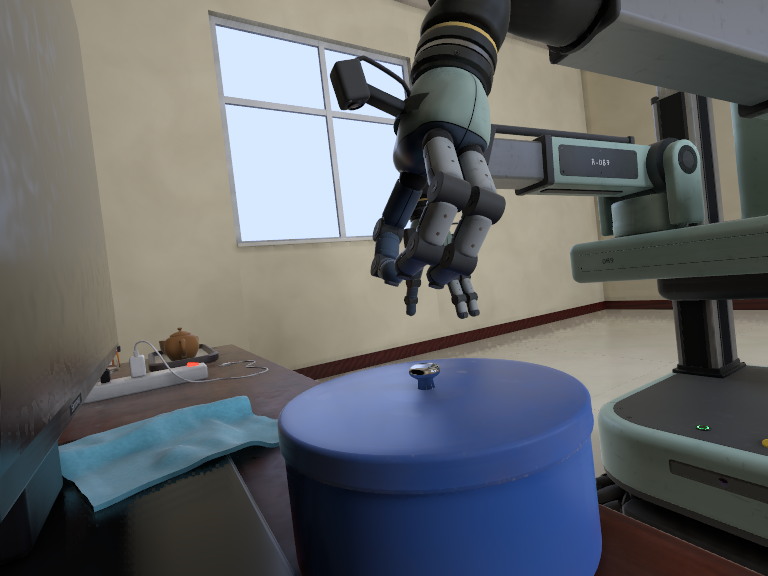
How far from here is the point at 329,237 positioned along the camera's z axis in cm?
259.3

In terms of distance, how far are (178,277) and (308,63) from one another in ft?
5.32

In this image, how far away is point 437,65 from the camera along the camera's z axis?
26.4 centimetres

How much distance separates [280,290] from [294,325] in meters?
0.23

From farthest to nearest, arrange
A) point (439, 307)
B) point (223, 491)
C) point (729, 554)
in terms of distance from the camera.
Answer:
point (439, 307) > point (729, 554) > point (223, 491)

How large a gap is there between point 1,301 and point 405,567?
22.5cm

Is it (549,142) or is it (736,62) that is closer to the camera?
(736,62)

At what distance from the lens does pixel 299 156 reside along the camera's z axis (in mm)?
2533

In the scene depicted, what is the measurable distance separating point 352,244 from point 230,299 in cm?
85.1

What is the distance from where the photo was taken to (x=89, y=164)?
0.67 meters

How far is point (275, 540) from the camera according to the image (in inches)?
9.83

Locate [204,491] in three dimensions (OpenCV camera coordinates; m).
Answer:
(-0.147, 0.167, 0.322)

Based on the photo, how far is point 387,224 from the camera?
0.32m

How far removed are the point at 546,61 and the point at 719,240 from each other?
390.8cm

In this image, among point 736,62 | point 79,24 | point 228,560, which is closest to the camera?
point 228,560

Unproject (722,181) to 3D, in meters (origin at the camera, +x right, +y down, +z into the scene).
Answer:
(2.744, -0.863, 3.190)

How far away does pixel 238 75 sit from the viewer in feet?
7.74

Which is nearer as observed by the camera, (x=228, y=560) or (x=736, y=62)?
(x=228, y=560)

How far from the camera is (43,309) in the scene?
0.848 feet

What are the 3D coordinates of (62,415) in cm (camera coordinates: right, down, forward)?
(-22.4, 8.9, 27.4)

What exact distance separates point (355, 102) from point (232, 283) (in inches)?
84.62

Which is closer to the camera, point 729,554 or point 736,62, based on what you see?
point 736,62

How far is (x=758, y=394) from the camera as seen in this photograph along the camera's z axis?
0.77 m
